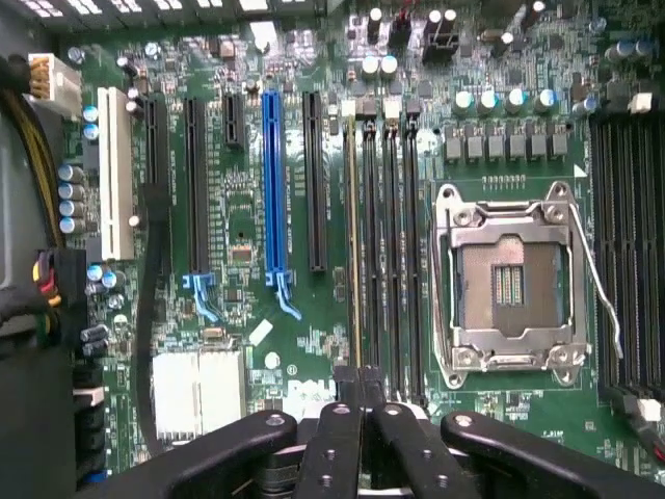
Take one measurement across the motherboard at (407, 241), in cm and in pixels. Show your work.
Real span ≈ 27.8 cm
Opposite edges: (69, 241), (606, 241)
Span in the image = 606 - 69 = 537 px
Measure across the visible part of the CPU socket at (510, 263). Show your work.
Real span ≈ 8.4 cm
Opposite edges: (509, 202), (512, 370)
Span in the image = √((512 - 509)² + (370 - 202)²) = 168 px
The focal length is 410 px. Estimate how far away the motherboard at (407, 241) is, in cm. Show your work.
Depth = focal length · real span / span in the image = 410 · 27.8 / 537 = 21.2 cm
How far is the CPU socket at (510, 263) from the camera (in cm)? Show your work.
Depth = focal length · real span / span in the image = 410 · 8.4 / 168 = 20.5 cm
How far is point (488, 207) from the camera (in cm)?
20.4
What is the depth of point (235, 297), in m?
0.213
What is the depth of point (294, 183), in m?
0.213
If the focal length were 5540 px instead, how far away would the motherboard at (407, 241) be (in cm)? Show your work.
Depth = focal length · real span / span in the image = 5540 · 27.8 / 537 = 286.8 cm
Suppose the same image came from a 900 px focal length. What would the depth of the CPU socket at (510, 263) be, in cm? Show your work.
Depth = focal length · real span / span in the image = 900 · 8.4 / 168 = 45.0 cm
